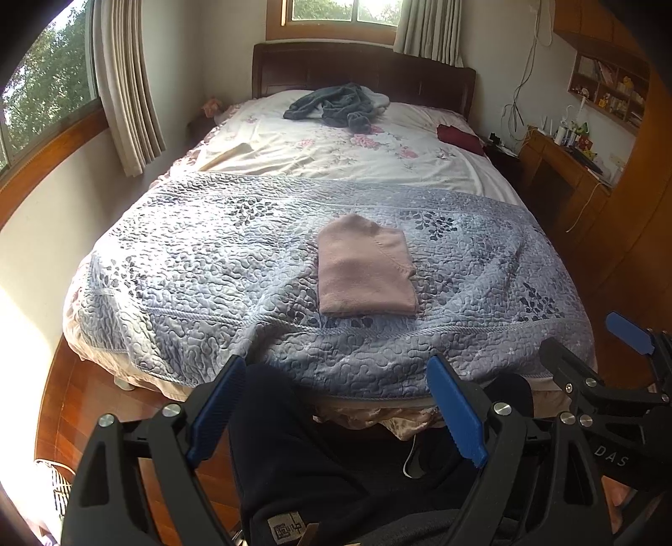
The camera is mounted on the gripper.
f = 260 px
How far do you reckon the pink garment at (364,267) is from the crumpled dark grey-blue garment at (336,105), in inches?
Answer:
52.3 inches.
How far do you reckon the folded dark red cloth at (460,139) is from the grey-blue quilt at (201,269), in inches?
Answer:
66.0 inches.
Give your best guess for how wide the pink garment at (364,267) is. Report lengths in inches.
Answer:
9.0 inches.
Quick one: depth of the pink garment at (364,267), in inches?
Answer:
23.1 inches.
